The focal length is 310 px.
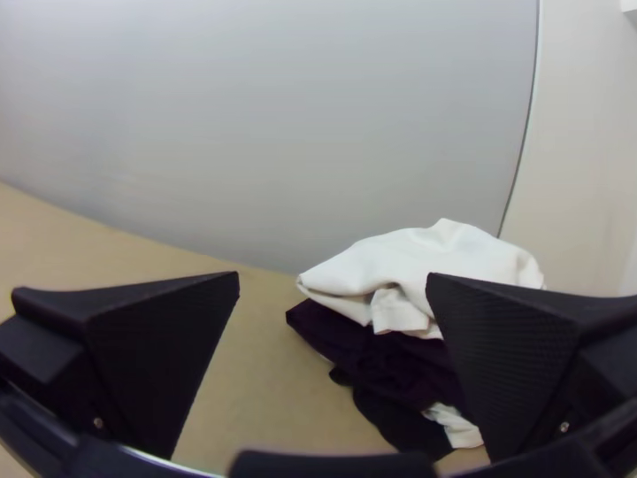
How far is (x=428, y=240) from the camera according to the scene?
1.247ft

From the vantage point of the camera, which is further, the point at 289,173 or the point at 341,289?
the point at 289,173

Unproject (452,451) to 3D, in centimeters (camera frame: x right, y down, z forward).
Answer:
(12.9, 22.2, 23.0)

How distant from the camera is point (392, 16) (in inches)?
20.42

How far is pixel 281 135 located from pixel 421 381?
0.496m

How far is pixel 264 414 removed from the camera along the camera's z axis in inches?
10.11

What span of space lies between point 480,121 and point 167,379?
75.3 cm

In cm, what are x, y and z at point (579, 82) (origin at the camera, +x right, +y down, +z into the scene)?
(72.4, -40.9, 52.2)

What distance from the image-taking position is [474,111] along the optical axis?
0.598 metres

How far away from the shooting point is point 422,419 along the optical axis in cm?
26.8

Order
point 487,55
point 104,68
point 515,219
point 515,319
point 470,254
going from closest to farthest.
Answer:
point 515,319, point 470,254, point 104,68, point 487,55, point 515,219

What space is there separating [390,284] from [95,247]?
0.495 m

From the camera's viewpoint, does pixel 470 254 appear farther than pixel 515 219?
No

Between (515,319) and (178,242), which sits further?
(178,242)

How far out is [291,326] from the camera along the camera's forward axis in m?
0.389

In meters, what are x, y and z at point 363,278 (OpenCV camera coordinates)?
(0.044, 0.040, 0.303)

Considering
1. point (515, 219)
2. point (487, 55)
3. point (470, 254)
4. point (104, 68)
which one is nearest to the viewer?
point (470, 254)

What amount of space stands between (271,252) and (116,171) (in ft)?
1.307

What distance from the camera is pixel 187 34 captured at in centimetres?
49.3

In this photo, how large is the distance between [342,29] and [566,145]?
0.652 m

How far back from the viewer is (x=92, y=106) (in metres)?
0.508

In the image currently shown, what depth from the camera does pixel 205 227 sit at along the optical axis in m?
0.611

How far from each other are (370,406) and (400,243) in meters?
0.199
